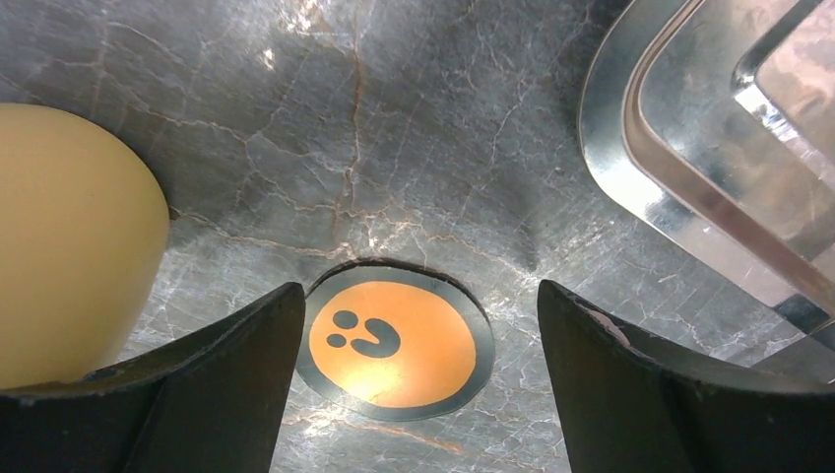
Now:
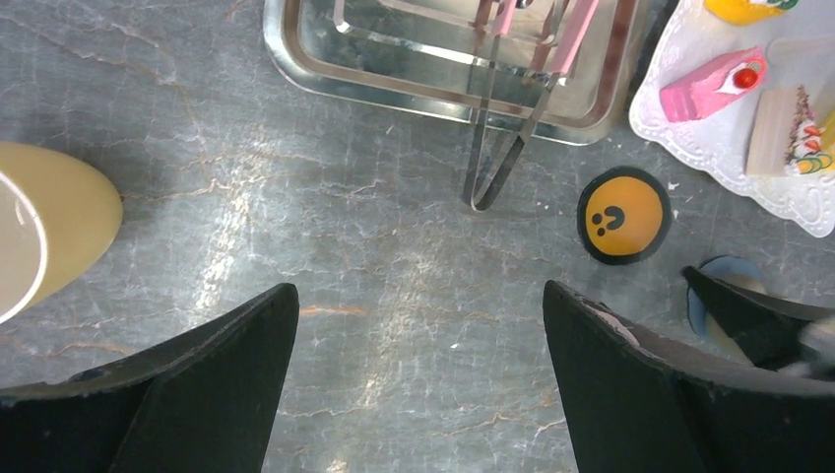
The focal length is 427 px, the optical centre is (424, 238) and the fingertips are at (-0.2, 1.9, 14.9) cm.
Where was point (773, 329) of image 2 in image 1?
out of view
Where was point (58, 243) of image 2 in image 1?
out of view
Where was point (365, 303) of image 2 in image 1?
[469, 445]
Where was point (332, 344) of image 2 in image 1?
[400, 465]
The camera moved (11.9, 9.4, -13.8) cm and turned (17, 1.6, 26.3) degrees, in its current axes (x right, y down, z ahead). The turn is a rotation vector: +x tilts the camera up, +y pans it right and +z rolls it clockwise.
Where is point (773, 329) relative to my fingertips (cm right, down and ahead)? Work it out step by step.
Match in image 1: out of view, so can't triangulate
Depth ~ 26.9 cm
Right of the camera ~ 22.3 cm
Down from the camera ~ 5.8 cm
Offset = (right, down, depth) - fingertips = (22.3, 5.8, 26.9) - (-0.2, 1.9, 14.9) = (22.5, 3.9, 12.0) cm
Between the fingers? no
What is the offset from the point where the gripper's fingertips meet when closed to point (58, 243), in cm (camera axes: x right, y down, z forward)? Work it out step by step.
Match in image 1: out of view, so can't triangulate
Depth ~ 18.1 cm
Right of the camera ~ -15.7 cm
Down from the camera ~ 0.3 cm
Offset = (right, down, depth) - fingertips = (-15.7, 0.3, 18.1) - (-0.2, 1.9, 14.9) = (-15.5, -1.6, 3.2) cm
Between the fingers? no
